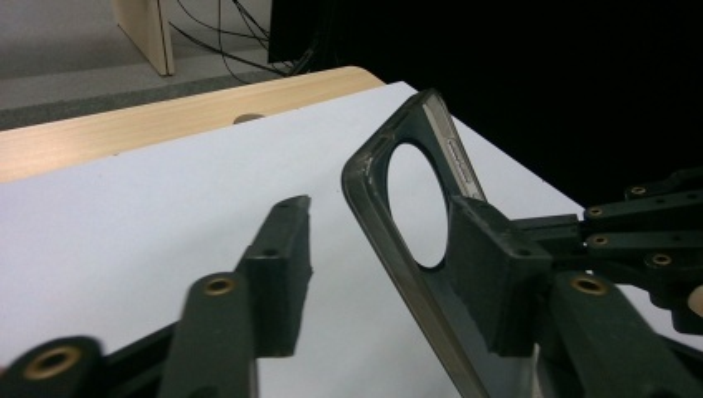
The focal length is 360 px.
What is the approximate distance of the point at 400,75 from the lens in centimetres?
124.2

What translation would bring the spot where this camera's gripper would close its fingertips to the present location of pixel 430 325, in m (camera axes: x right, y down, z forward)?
(0.018, 0.036, 0.010)

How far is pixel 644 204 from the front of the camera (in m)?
0.163

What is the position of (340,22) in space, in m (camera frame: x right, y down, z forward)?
(-0.037, -0.656, 1.327)

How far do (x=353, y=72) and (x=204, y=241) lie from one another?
1.332 feet

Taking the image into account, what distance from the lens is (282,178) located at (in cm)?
34.9

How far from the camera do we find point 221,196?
0.316 metres

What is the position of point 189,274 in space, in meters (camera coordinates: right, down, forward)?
(-0.116, 0.054, 0.259)

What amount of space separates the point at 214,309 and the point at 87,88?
1.771m

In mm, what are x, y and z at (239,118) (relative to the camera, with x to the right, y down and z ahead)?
(-134, -98, 434)

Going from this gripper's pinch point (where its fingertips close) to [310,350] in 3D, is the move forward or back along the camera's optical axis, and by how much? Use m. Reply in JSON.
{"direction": "forward", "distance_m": 0.127}

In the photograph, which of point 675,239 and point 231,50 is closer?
point 675,239

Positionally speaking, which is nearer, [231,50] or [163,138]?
[163,138]

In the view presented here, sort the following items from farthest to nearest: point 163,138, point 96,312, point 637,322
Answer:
point 163,138
point 96,312
point 637,322

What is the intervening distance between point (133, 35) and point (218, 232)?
1.859 metres

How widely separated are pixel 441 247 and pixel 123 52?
6.236ft

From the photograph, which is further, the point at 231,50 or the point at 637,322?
the point at 231,50

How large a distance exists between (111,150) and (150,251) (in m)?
0.152

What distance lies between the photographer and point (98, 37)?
5.588 ft

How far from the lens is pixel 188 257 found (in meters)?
0.268

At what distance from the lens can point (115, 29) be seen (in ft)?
5.873

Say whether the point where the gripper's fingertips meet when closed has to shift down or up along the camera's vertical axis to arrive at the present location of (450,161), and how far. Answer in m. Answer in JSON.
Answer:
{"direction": "up", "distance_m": 0.024}

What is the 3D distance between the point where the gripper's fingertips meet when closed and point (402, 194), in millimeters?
261

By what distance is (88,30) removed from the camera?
172.9 cm

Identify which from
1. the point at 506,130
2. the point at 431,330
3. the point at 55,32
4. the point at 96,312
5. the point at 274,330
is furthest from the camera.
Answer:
the point at 55,32

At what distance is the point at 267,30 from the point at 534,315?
1921mm

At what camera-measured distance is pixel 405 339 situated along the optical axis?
0.858 feet
